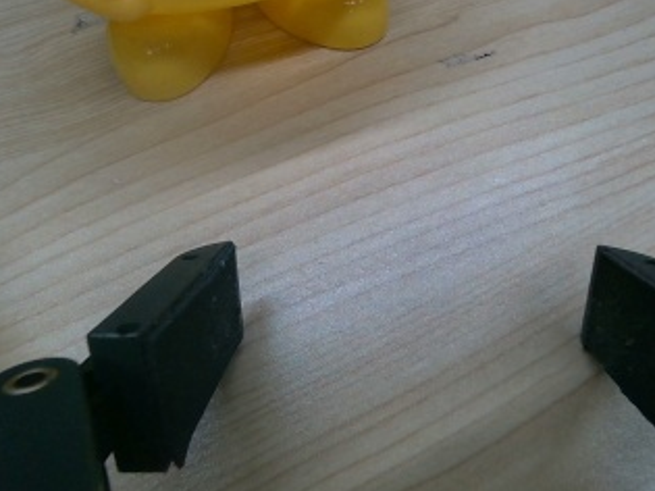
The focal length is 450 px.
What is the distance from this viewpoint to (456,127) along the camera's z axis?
129mm

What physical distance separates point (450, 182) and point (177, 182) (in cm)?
7.4

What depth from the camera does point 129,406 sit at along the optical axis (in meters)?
0.07

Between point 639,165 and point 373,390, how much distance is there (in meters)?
0.10

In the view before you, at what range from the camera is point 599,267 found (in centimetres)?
7.9

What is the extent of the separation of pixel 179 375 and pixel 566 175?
10.7cm

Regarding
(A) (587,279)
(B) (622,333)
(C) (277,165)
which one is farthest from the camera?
(C) (277,165)

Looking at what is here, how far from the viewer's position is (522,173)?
0.12 meters

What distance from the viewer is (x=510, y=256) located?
108 mm

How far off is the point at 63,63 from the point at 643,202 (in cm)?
18.0

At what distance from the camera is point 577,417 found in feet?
0.29

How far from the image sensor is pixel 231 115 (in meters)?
0.14

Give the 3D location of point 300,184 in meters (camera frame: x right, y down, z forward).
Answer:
(-0.007, -0.017, 0.123)

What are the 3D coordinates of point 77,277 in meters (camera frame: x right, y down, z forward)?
(-0.060, 0.008, 0.114)

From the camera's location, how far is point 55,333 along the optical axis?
10.8cm

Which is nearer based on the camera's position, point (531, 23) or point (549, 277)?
point (549, 277)

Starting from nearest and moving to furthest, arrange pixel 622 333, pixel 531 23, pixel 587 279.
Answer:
pixel 622 333
pixel 587 279
pixel 531 23

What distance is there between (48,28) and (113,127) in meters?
0.06

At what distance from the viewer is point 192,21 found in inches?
5.30

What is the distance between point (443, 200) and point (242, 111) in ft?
0.22

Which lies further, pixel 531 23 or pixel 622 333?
pixel 531 23

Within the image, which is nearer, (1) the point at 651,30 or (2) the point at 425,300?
(2) the point at 425,300

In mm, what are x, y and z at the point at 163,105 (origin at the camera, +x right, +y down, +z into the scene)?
(-49, -42, 141)
